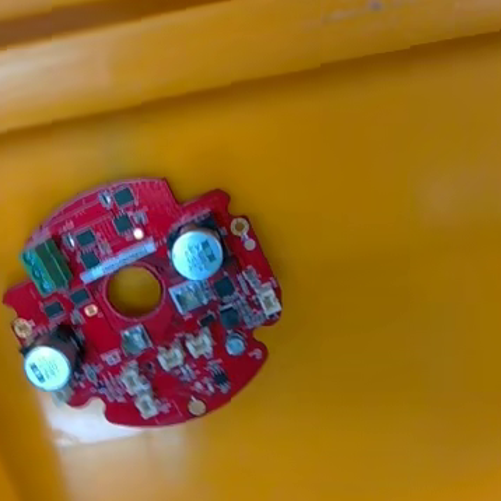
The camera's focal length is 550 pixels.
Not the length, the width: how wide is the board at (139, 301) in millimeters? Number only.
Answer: 91
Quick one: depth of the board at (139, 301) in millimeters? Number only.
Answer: 193
